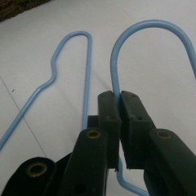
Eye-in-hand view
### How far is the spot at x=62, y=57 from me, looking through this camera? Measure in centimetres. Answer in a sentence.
Along the camera's viewing axis, the spot at x=62, y=57 is 20.1 cm out.

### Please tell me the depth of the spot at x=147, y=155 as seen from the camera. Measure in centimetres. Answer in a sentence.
The spot at x=147, y=155 appears at a camera distance of 7.4 cm.

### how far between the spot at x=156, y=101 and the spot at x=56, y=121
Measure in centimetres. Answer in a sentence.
The direct distance between the spot at x=156, y=101 and the spot at x=56, y=121 works out to 10.4 cm.

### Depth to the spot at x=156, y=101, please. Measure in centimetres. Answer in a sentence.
The spot at x=156, y=101 is at a depth of 18.6 cm.

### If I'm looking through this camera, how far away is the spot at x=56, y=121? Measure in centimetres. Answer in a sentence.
Measured from the camera, the spot at x=56, y=121 is 17.6 cm away.

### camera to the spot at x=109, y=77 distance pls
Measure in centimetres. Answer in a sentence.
From the lens, the spot at x=109, y=77 is about 19.5 cm away.

